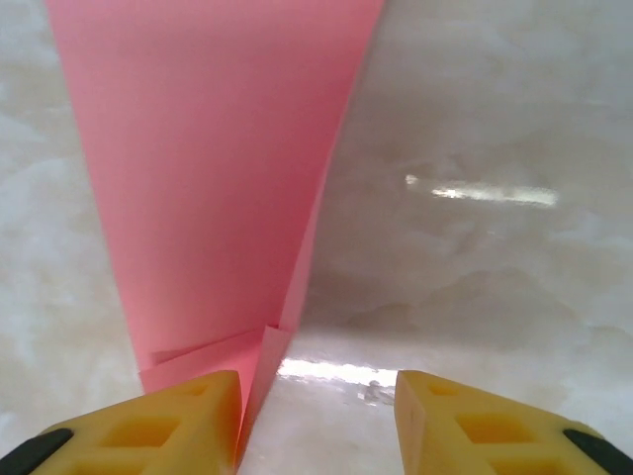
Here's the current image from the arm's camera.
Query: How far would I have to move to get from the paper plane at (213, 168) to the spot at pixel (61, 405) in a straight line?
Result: It comes to 0.096 m.
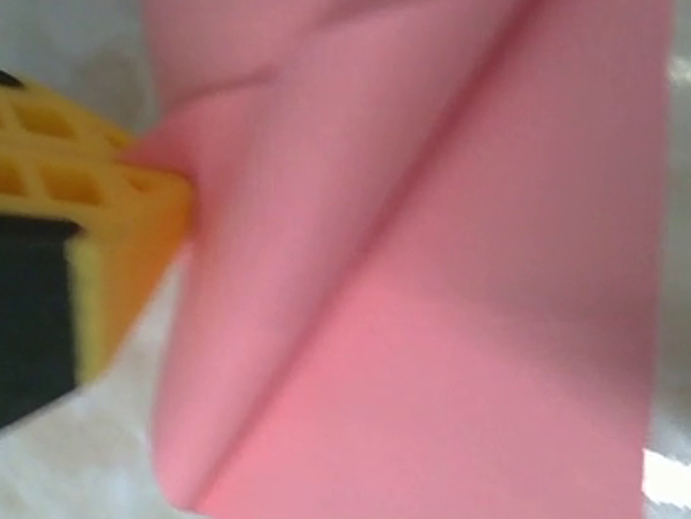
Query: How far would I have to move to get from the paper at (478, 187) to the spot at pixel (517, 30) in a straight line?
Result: It comes to 0.022 m.
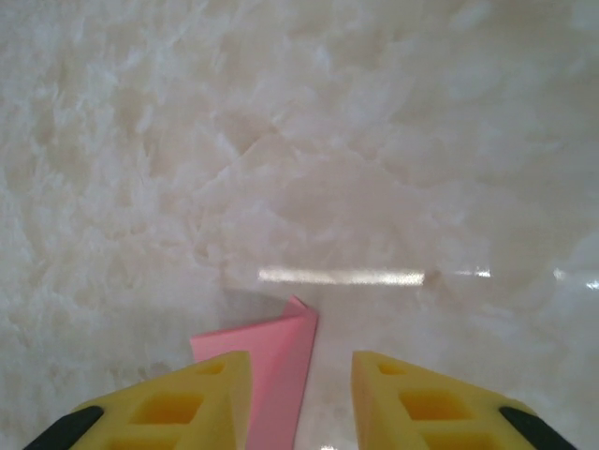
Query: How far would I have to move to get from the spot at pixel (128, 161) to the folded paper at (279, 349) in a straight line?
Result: It comes to 0.192 m.
